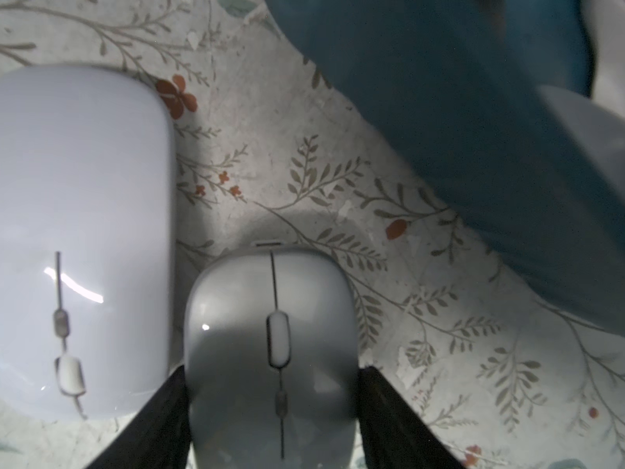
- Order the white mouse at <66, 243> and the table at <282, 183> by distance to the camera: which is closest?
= white mouse
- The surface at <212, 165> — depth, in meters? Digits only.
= 0.096
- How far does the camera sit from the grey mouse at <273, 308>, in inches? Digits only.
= 3.1
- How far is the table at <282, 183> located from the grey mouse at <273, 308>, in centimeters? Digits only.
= 4.7
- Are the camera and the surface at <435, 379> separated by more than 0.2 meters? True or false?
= false
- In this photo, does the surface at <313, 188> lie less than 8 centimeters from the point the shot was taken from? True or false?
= false
